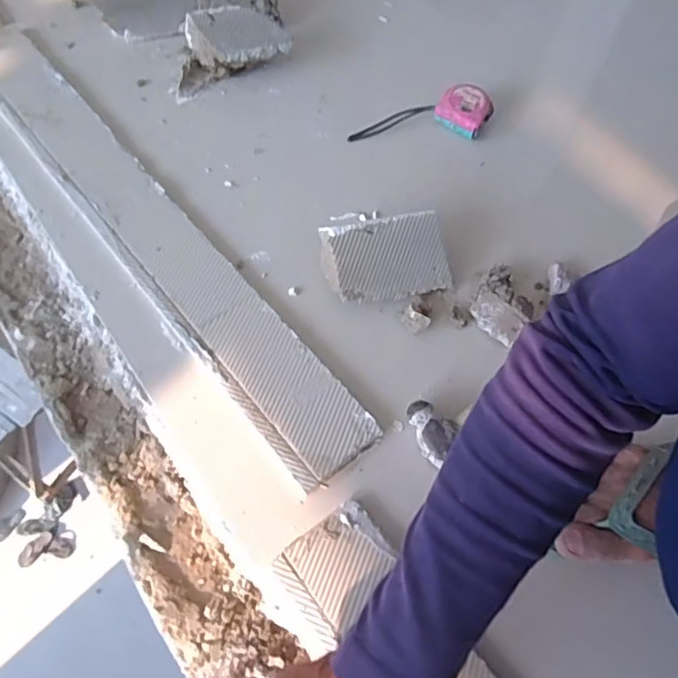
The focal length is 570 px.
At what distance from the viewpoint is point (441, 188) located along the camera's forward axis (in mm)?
725

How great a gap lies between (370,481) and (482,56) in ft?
3.162

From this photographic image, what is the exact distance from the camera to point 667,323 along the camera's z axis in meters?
0.258

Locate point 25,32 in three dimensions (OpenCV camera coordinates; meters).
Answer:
(-0.450, -0.441, 0.818)

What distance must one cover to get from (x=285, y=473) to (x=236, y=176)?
0.381 metres

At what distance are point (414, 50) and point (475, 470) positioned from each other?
1033 millimetres

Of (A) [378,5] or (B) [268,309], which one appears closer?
(B) [268,309]

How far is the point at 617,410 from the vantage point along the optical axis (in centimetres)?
31.4

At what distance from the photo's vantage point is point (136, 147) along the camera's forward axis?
2.359 ft

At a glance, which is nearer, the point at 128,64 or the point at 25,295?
the point at 25,295

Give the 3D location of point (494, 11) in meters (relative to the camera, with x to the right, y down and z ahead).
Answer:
(0.314, -0.662, 1.148)

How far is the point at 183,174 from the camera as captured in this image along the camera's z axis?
0.699 m

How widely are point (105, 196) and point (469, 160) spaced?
0.454 m

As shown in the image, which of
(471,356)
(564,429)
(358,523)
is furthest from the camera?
(471,356)

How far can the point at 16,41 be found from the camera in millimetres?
803

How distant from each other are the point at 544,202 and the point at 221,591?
582mm

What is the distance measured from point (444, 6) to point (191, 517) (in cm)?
107.5

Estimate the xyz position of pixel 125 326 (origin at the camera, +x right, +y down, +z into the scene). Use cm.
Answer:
(-22.3, -1.3, 59.5)

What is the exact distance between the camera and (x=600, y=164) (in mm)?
737

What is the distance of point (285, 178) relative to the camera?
71.0 centimetres

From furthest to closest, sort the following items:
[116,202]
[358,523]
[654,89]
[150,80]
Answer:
[654,89]
[150,80]
[116,202]
[358,523]

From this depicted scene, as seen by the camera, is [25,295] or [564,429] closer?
[564,429]

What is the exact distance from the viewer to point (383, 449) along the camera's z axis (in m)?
0.539
